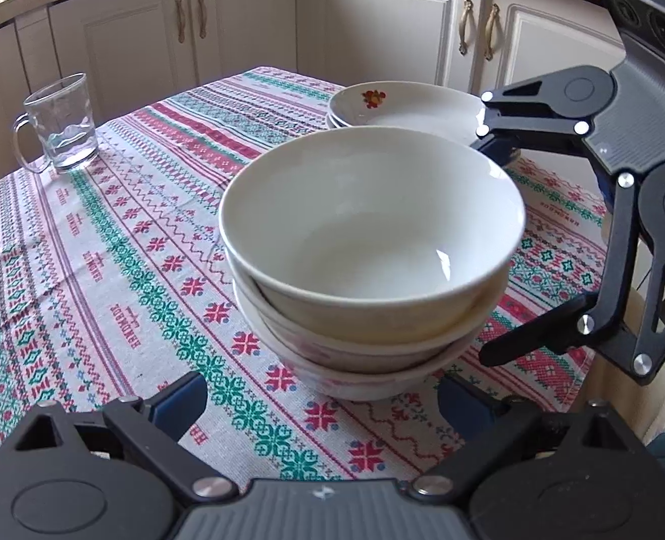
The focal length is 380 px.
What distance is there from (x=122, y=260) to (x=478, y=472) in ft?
0.84

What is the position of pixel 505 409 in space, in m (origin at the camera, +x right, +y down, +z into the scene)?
(0.051, 0.041, 0.097)

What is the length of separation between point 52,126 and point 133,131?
11.3 centimetres

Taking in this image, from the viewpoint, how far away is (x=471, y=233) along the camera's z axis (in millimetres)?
152

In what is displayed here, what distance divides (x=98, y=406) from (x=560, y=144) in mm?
275

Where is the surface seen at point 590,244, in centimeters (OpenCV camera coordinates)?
(21.2, -2.4, 25.7)

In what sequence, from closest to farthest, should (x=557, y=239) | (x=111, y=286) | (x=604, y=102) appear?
1. (x=604, y=102)
2. (x=111, y=286)
3. (x=557, y=239)

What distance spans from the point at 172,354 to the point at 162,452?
0.13m

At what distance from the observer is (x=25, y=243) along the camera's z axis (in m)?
0.25

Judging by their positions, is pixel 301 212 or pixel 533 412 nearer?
pixel 533 412

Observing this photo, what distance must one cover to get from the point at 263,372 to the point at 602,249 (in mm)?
278

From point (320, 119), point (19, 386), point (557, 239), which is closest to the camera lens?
point (19, 386)

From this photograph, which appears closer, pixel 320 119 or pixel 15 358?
pixel 15 358

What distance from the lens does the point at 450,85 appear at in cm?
83.3

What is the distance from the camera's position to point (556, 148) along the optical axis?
0.533 ft

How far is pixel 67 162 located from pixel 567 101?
0.46 m

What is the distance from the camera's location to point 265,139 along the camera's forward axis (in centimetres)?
36.9

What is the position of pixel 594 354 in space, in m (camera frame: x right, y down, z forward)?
(0.165, 0.051, 0.190)

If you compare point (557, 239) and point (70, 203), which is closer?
point (557, 239)

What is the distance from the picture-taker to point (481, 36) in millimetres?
699

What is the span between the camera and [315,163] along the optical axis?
0.563 feet

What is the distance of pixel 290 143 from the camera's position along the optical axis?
0.16 meters

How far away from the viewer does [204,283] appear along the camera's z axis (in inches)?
8.85
